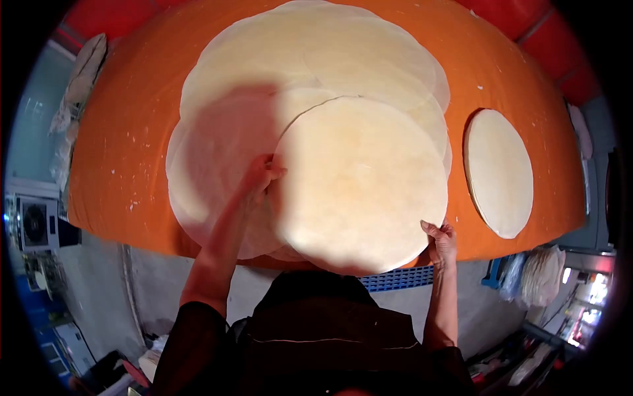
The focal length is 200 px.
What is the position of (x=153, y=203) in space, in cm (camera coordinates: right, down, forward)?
(-42.5, 1.1, 41.2)

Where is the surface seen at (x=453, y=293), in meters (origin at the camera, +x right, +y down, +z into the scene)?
(0.286, 0.192, 0.306)

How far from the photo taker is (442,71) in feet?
1.434

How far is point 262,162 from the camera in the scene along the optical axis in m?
0.369

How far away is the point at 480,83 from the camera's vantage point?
437 mm

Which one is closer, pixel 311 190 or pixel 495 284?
pixel 311 190

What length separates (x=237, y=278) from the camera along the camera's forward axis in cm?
118.9

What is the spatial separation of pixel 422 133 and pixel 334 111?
0.718 ft

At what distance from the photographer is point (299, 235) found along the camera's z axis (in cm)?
39.4

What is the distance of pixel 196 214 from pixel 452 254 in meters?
0.553

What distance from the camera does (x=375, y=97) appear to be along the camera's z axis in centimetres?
43.2

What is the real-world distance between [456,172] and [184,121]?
720 mm

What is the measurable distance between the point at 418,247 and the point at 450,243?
7.6cm

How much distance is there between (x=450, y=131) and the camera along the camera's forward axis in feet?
1.395

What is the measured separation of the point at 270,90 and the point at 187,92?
0.831ft

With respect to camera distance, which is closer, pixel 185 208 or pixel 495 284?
pixel 185 208

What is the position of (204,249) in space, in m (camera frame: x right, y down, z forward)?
(-0.179, 0.082, 0.291)

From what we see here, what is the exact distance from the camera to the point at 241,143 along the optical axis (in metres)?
0.420

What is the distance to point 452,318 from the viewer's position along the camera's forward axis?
28.3 centimetres

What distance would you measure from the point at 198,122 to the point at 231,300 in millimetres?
1315
